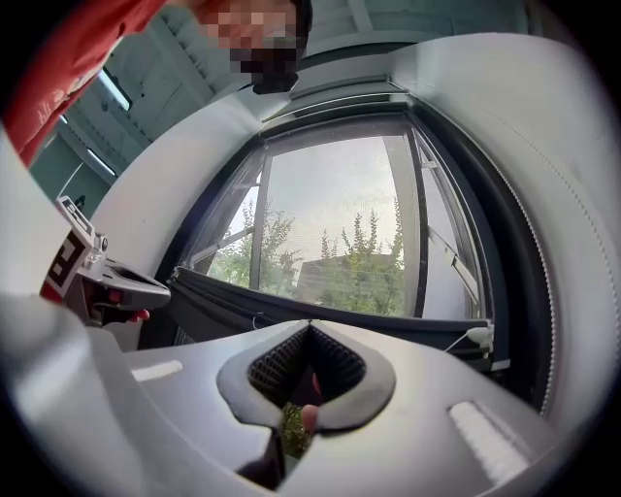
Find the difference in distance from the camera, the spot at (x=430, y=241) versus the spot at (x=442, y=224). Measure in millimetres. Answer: 58 millimeters
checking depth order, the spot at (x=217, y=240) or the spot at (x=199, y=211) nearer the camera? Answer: the spot at (x=199, y=211)
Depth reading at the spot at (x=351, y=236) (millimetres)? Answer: 523 millimeters
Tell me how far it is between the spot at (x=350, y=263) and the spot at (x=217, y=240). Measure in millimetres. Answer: 497 millimeters
